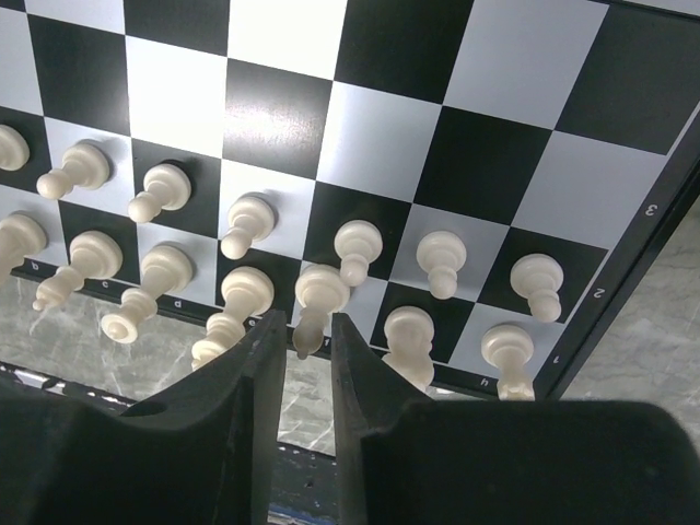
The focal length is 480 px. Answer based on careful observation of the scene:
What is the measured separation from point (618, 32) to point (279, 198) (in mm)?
104

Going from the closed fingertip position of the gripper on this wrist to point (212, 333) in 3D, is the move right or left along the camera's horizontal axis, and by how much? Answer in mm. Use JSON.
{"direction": "left", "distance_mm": 31}

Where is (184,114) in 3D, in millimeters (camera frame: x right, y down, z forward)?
(-52, -46, 146)

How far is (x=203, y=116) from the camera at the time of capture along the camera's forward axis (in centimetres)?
14.5

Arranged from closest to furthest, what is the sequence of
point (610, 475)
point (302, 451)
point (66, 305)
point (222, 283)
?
point (610, 475) < point (222, 283) < point (66, 305) < point (302, 451)

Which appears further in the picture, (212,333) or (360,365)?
(212,333)

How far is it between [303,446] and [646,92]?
22.1cm

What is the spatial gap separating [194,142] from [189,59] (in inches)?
1.00

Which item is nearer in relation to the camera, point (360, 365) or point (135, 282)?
point (360, 365)

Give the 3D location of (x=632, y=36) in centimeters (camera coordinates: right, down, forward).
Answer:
(7.0, -5.6, 12.0)

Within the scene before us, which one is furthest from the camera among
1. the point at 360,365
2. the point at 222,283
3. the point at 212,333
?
the point at 222,283

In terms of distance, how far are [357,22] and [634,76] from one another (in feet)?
0.240

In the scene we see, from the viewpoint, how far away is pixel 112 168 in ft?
0.525

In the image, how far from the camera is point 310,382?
22.9 centimetres

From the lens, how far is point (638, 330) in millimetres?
187

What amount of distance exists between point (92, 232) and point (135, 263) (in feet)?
0.063

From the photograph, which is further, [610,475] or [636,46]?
[636,46]

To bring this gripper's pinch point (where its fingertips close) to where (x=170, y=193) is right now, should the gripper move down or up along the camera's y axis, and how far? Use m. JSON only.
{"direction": "up", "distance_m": 0.041}

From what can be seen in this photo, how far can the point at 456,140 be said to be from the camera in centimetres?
14.0

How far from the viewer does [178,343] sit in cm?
22.9

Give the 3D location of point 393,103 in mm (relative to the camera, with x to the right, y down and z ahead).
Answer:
(12, -45, 136)

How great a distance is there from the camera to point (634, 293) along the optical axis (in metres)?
0.178

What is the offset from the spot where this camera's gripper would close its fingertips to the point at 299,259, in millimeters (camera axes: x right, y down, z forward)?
(-5, -19, 21)

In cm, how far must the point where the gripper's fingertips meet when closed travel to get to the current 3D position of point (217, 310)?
5.7

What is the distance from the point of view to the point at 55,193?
0.465ft

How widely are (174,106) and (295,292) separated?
7.3 cm

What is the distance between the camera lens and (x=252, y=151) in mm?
150
